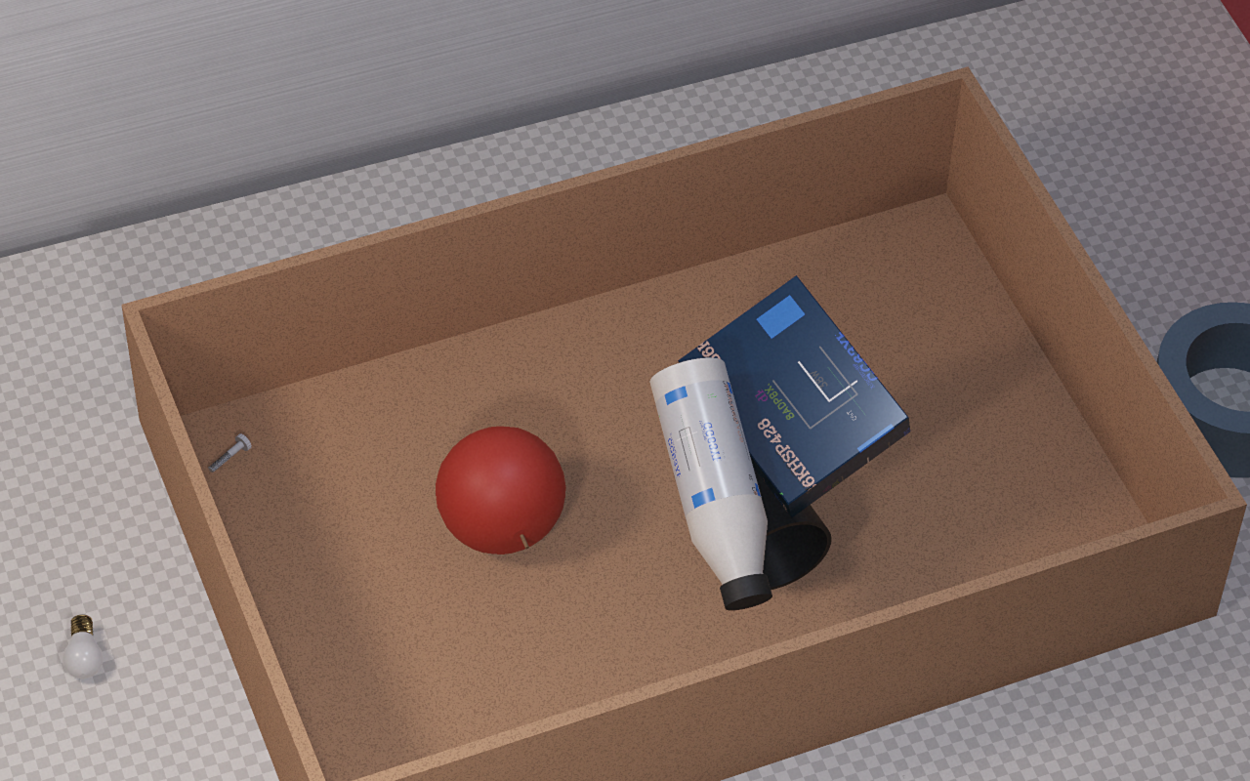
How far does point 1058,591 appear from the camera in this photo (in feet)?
6.681

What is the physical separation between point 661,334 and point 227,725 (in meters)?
0.420

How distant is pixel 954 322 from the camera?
89.93 inches

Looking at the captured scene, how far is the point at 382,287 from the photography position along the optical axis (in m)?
2.200

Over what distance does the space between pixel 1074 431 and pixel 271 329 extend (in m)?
0.539

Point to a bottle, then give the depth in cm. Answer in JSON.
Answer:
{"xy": [715, 476], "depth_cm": 202.5}

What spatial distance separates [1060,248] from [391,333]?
450 mm

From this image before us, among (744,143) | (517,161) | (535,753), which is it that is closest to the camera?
(535,753)

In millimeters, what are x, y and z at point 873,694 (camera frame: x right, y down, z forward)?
(153, 187, 2046)

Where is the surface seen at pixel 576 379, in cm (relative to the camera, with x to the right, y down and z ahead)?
(-3.3, -0.8, 224.7)

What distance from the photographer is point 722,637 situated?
2117mm

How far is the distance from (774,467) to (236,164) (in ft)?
1.646

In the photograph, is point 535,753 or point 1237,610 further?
point 1237,610

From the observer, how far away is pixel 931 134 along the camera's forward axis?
2.301m

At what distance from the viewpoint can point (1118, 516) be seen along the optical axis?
85.93 inches

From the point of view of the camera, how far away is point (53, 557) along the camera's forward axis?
215.0cm

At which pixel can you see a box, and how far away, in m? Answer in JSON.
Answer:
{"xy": [803, 395], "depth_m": 2.082}

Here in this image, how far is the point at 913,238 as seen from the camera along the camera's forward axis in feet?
7.649
